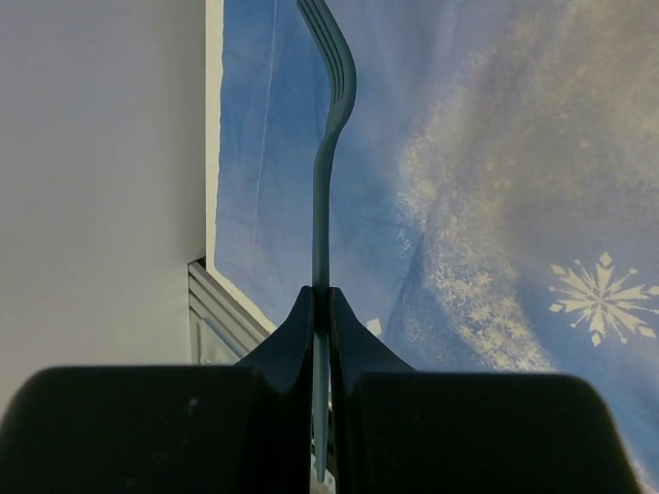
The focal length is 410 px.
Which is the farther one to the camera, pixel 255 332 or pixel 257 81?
pixel 255 332

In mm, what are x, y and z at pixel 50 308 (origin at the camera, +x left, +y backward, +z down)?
(255, -365, 54)

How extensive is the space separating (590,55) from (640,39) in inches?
0.53

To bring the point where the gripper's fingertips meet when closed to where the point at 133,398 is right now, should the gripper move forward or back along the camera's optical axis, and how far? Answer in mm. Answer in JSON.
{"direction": "back", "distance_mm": 116}

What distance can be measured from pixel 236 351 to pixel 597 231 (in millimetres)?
382

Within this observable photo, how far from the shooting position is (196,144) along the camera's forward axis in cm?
35.6

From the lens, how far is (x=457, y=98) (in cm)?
17.5

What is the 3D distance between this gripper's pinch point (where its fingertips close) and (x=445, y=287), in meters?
0.094

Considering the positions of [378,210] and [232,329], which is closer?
[378,210]

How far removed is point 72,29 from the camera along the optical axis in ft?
0.845

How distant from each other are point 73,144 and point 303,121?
7.17 inches

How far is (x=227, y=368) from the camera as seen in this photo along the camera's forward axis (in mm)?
35

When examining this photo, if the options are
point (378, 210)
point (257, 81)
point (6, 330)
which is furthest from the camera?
point (6, 330)

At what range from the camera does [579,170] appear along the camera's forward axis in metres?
0.153

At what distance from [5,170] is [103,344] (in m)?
0.230

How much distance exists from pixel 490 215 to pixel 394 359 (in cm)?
12.1

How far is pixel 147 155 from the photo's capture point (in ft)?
1.141

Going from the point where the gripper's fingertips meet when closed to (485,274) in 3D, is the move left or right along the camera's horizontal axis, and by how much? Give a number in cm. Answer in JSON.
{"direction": "right", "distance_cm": 8.0}

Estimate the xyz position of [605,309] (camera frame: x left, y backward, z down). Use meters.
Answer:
(-0.115, -0.167, 0.025)

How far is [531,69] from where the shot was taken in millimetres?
150

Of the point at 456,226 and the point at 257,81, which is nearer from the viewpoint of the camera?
the point at 456,226

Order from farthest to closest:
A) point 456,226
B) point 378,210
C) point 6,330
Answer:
point 6,330, point 378,210, point 456,226

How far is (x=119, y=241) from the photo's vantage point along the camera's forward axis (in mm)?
378

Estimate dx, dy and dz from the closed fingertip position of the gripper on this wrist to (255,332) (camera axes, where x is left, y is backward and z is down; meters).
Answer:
(0.071, -0.256, 0.066)

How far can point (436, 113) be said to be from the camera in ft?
0.607

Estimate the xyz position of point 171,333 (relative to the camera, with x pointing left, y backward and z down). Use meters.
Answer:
(0.204, -0.517, 0.109)

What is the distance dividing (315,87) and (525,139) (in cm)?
12.1
